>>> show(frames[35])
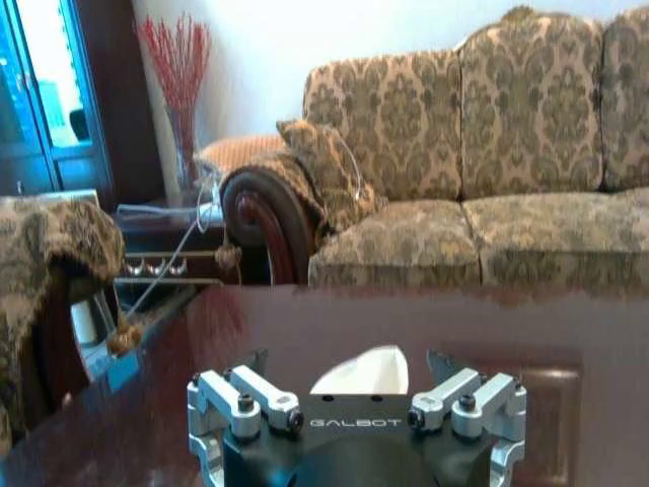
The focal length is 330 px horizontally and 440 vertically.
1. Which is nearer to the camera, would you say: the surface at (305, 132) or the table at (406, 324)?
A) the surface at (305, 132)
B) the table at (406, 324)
B) the table at (406, 324)
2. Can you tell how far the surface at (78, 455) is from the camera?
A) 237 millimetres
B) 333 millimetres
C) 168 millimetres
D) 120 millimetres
B) 333 millimetres
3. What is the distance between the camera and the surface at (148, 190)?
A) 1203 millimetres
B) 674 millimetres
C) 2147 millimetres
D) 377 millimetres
C) 2147 millimetres
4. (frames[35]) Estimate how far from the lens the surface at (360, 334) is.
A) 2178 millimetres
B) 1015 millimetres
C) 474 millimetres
C) 474 millimetres
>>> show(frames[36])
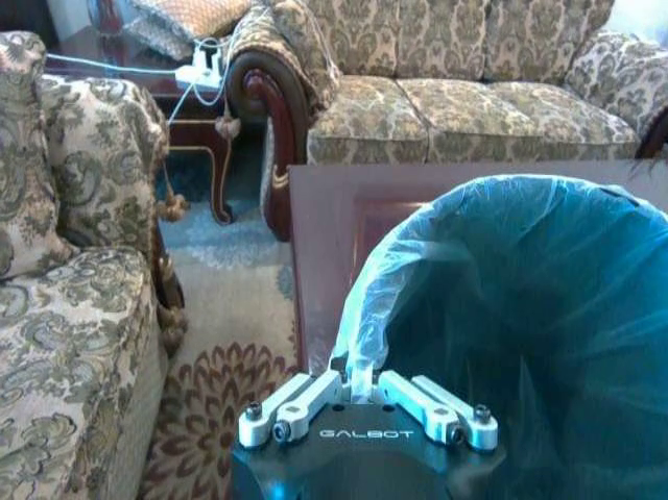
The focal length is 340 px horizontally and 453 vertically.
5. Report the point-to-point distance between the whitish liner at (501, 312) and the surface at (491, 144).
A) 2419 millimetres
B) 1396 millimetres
B) 1396 millimetres
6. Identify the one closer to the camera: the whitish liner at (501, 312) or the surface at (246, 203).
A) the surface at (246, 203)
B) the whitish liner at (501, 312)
B) the whitish liner at (501, 312)
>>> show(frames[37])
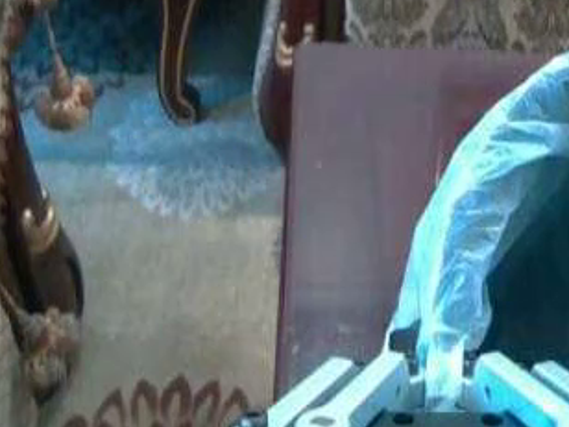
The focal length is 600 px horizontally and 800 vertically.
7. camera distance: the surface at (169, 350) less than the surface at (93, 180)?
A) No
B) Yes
B) Yes
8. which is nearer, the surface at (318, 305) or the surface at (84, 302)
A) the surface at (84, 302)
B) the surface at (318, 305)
B) the surface at (318, 305)
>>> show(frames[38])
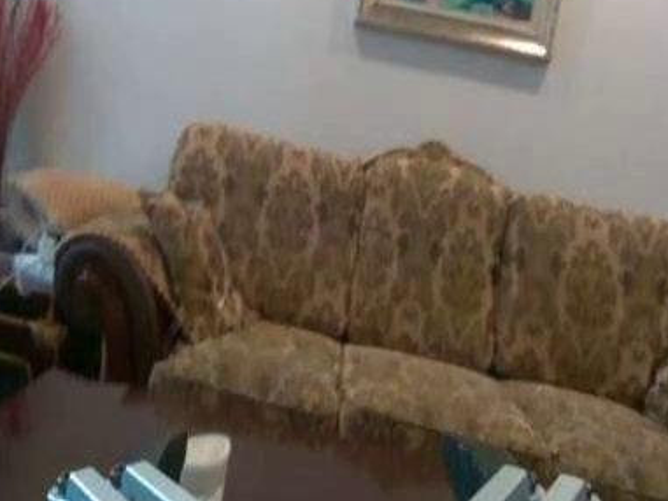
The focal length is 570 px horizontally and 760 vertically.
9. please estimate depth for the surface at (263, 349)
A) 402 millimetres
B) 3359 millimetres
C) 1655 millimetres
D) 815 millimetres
C) 1655 millimetres
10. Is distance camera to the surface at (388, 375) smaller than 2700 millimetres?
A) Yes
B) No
A) Yes
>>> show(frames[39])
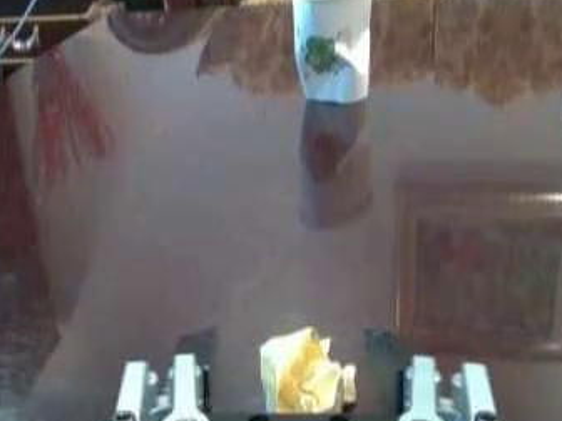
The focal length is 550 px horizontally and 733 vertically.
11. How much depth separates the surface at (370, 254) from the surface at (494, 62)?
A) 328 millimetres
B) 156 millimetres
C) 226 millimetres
C) 226 millimetres
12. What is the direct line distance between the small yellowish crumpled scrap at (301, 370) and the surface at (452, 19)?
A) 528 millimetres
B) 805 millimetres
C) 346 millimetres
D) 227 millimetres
A) 528 millimetres
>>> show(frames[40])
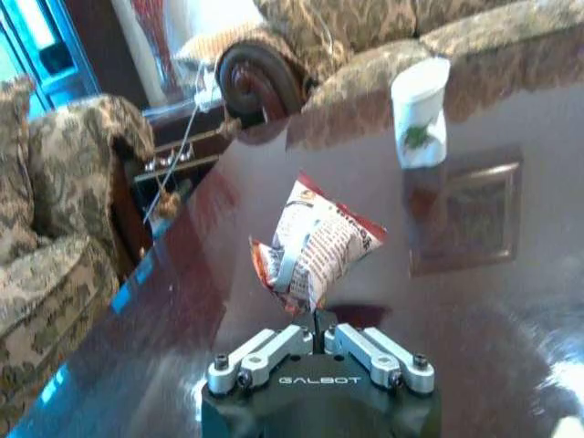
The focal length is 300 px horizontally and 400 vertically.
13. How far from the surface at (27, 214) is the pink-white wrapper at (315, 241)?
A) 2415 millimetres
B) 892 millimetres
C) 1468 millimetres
B) 892 millimetres
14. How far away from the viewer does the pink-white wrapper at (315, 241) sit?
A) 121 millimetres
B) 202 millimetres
B) 202 millimetres
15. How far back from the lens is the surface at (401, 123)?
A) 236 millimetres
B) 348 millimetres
B) 348 millimetres
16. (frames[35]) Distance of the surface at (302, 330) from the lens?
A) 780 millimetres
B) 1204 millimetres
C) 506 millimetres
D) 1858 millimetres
C) 506 millimetres
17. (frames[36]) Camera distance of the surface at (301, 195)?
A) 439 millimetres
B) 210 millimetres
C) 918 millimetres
C) 918 millimetres
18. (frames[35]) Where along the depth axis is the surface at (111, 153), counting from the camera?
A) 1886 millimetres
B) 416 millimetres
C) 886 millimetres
A) 1886 millimetres
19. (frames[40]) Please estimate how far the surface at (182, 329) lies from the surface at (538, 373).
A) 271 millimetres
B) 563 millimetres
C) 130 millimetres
A) 271 millimetres
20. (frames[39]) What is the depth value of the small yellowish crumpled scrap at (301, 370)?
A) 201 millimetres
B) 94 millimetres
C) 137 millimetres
A) 201 millimetres
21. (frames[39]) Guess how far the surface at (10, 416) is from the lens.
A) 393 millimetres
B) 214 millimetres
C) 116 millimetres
B) 214 millimetres
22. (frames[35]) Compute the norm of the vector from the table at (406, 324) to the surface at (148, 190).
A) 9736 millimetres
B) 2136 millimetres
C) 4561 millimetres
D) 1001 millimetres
B) 2136 millimetres
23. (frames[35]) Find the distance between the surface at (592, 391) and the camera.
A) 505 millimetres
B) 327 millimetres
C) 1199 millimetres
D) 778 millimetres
B) 327 millimetres
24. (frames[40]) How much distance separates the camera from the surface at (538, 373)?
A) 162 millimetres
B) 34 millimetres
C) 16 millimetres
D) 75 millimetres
A) 162 millimetres
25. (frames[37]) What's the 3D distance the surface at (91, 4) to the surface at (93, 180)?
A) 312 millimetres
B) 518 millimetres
A) 312 millimetres
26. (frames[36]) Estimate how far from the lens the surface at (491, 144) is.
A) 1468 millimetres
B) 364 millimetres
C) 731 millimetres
A) 1468 millimetres
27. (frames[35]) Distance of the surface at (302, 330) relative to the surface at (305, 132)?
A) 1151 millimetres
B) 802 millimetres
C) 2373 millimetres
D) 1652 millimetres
B) 802 millimetres
